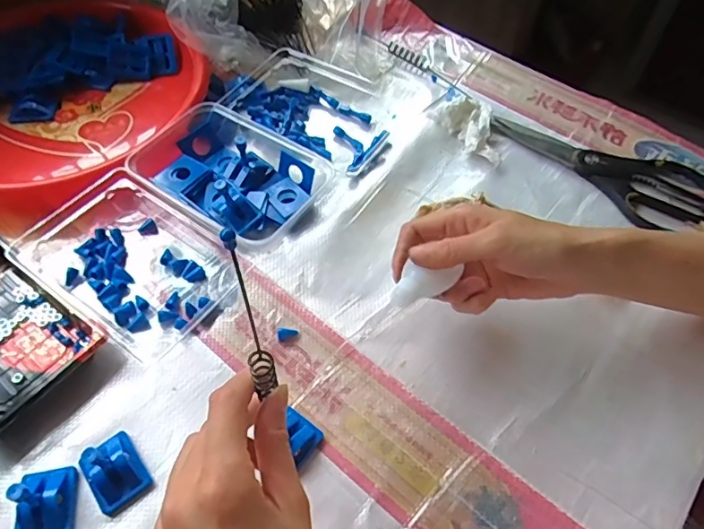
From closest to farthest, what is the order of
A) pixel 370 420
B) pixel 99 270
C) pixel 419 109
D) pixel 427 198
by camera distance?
pixel 370 420 < pixel 99 270 < pixel 427 198 < pixel 419 109

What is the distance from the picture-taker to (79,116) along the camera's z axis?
556 millimetres

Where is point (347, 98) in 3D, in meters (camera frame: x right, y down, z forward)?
(-0.004, -0.179, 0.565)

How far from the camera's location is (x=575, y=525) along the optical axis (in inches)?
13.03

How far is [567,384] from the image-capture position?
0.39 metres

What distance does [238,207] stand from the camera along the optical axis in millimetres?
458

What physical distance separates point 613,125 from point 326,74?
309mm

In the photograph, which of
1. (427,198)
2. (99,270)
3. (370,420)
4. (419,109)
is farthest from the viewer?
(419,109)

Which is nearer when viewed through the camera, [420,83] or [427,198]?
[427,198]

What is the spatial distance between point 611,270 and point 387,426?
0.19m

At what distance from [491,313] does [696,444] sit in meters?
0.16

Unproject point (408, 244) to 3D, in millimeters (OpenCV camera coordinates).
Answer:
(41, -14, 377)

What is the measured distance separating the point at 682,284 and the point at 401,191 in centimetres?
24.0

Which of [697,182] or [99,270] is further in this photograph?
[697,182]

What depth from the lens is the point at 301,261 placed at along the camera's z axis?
452 mm

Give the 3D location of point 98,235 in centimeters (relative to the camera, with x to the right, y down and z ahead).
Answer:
(-22.2, -2.6, 46.0)

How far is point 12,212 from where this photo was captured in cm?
48.7

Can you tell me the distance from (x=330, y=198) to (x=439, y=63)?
24.4 cm

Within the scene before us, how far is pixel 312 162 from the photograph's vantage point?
0.48 meters

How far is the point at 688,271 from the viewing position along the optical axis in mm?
358

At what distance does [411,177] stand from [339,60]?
0.615 feet

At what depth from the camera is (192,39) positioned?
1.842 ft
